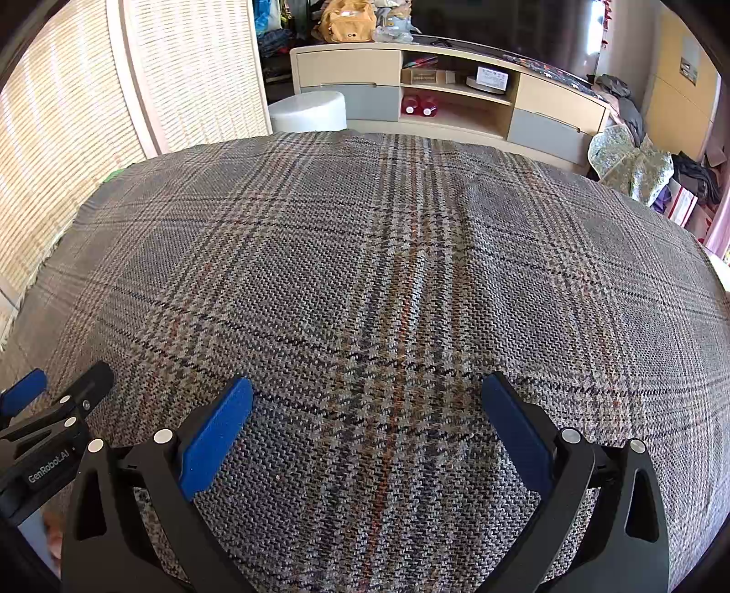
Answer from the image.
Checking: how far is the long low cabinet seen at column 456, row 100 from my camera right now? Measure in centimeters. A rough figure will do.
113 cm

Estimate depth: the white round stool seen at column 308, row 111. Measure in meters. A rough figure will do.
0.81 m

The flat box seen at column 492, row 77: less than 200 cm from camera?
Yes

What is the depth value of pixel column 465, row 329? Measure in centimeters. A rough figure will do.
13 cm

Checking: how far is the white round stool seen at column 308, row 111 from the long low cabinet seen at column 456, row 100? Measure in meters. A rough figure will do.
0.84 m

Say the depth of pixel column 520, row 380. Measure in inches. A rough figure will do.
4 in

